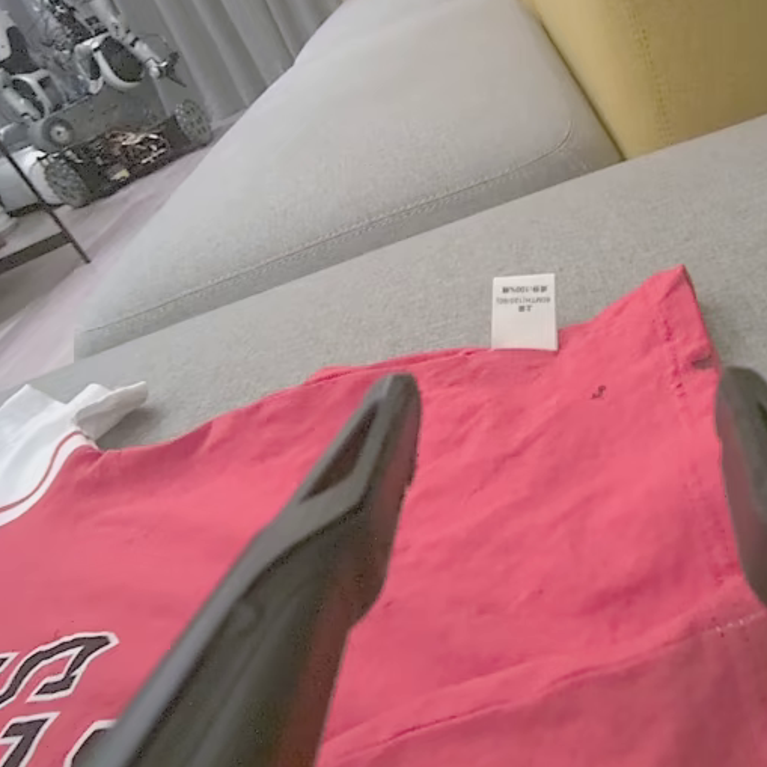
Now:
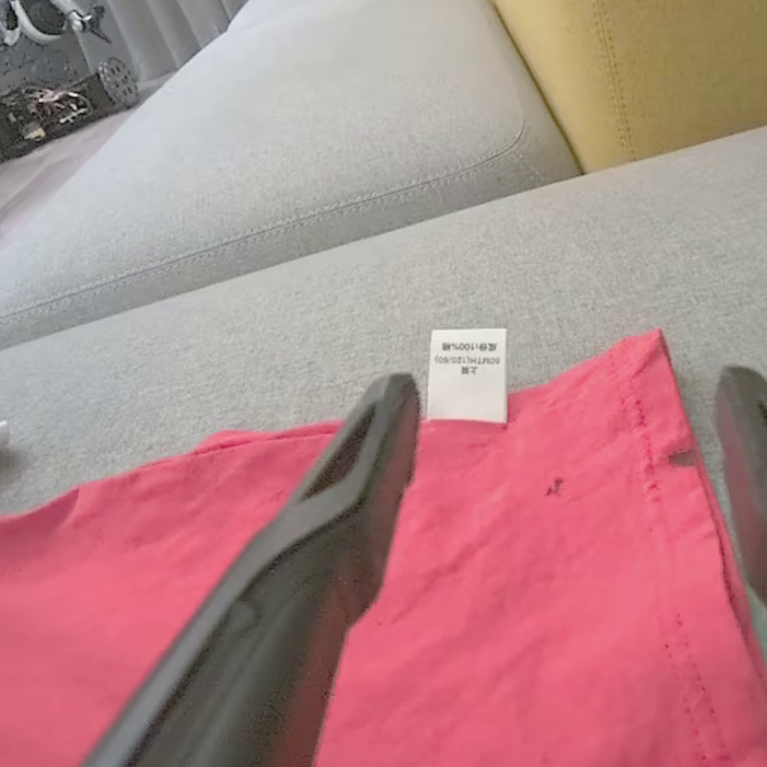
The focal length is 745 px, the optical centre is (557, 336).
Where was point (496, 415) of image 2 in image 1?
[548, 344]
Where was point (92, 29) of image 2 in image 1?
[168, 74]
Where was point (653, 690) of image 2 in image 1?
[676, 523]
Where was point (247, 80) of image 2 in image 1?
[317, 105]
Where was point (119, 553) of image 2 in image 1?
[247, 468]
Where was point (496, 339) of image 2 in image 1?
[546, 282]
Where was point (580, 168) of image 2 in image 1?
[622, 155]
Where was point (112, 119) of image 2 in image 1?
[189, 157]
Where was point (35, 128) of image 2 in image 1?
[119, 170]
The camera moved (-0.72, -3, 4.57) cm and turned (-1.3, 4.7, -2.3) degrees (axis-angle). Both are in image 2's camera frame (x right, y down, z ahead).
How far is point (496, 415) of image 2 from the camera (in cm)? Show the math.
Match in image 1: (548, 344)
Lens distortion: small
Corrected for the turn = (548, 344) rotated by (1.3, -4.7, 2.3) degrees = (487, 325)
Shift in y = 325 - 415 = -90 px
Pixels from centre = 325 - 336 = -11 px
Depth = (focal length · move down - pixels from centre · move ahead) / shift = (745 · (-3) - (-11) · 4.57) / (-90) = (-2235 - (-50.27)) / (-90) = -2184.73 / (-90) = 24.3 cm
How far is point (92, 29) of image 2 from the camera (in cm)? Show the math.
Match in image 1: (168, 74)
Lens distortion: small
Corrected for the turn = (168, 74) rotated by (1.3, -4.7, 2.3) degrees = (95, 24)
Shift in y = 24 - 29 = -5 px, too small to triangulate
Depth by eye ≈ 292.1 cm
